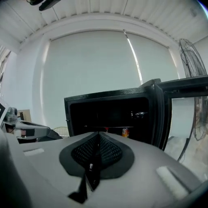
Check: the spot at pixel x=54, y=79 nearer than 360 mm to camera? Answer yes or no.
No.
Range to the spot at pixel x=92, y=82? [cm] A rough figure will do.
87 cm.
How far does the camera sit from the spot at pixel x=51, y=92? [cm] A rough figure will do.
80 cm.
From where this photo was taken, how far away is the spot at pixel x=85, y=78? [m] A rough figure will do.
0.85 m.
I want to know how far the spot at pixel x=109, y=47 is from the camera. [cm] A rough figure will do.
87 cm.
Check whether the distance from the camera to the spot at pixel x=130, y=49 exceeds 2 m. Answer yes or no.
No.
